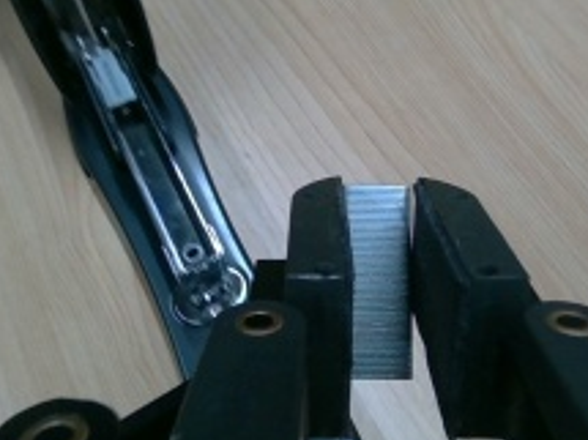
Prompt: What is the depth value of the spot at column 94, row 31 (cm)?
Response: 25.9

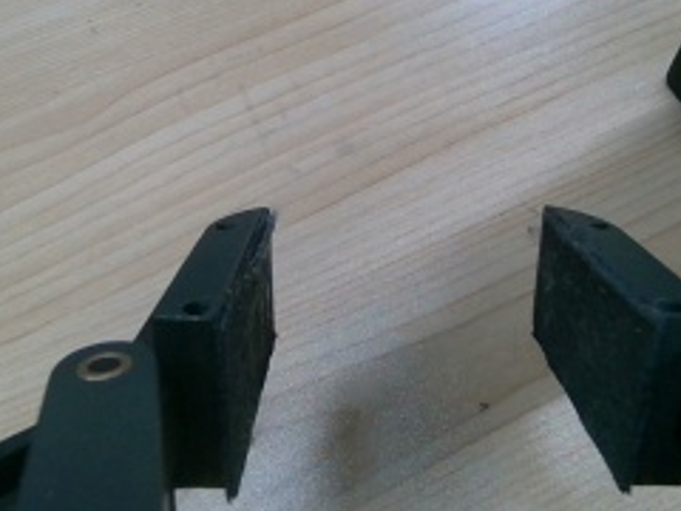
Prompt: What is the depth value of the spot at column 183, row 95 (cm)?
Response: 19.7

